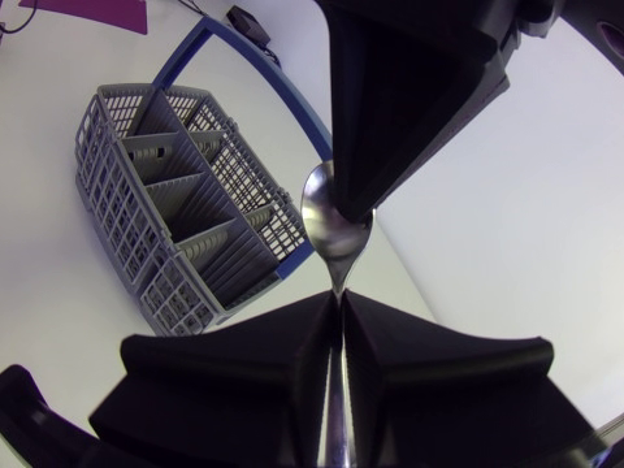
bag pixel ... no bag visible
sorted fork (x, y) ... not in view
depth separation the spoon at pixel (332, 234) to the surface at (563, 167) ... 0.397 m
